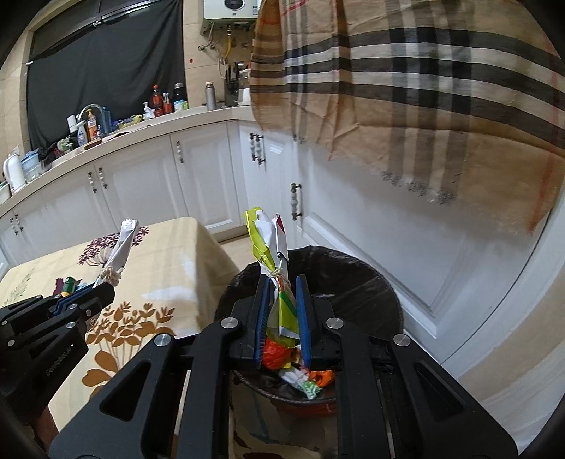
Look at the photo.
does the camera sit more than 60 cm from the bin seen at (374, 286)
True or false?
false
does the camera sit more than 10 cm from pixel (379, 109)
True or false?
true
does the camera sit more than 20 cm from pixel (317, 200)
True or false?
true
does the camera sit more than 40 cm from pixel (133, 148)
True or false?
true
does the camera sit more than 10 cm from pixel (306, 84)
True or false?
true
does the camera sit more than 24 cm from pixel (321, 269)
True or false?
true
